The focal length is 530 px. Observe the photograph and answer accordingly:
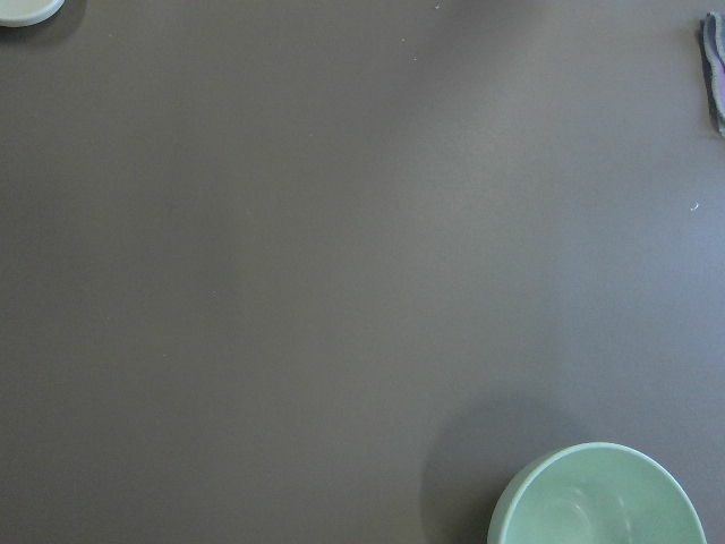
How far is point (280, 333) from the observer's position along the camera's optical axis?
341 millimetres

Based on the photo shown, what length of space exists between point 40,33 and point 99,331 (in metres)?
0.21

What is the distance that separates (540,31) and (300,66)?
0.683 feet

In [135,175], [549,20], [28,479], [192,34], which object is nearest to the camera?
[28,479]

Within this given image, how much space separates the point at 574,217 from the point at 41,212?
1.220ft

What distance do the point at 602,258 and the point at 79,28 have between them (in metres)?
0.41

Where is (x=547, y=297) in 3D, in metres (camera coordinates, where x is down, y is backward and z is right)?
(0.016, -0.387, 0.136)

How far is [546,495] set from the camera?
1.137ft

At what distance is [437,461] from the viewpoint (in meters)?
0.34

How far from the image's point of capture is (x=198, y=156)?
35.4cm

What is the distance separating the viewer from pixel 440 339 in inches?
14.27

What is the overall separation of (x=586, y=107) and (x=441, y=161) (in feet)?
0.46

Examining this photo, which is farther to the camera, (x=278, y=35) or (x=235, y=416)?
(x=278, y=35)

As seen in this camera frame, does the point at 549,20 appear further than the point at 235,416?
Yes

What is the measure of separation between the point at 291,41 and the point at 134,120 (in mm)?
127

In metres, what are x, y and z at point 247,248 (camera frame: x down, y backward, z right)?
(-0.017, -0.348, -0.076)

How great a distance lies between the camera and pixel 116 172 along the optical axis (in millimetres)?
341

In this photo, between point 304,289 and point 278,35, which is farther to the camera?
point 278,35

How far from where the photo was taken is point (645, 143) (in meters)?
0.44

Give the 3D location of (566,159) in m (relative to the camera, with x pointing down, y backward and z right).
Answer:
(-0.092, -0.417, 0.161)

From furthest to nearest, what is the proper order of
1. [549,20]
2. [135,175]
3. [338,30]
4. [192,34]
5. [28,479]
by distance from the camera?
[549,20]
[338,30]
[192,34]
[135,175]
[28,479]

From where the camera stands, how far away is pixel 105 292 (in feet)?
1.06

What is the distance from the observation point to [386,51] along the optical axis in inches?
15.90
